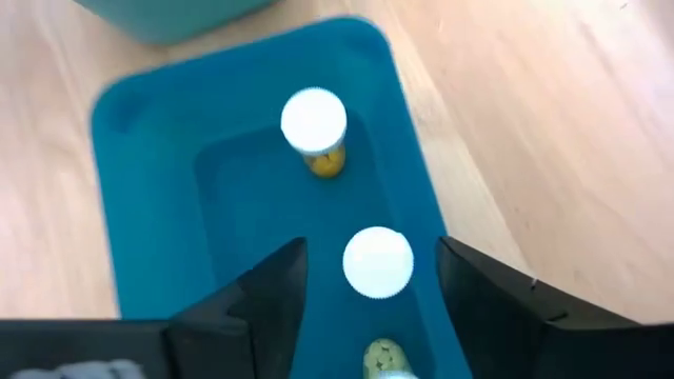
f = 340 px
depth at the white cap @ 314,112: 13 centimetres.
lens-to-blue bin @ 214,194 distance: 20 centimetres.
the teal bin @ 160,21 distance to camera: 19 centimetres.
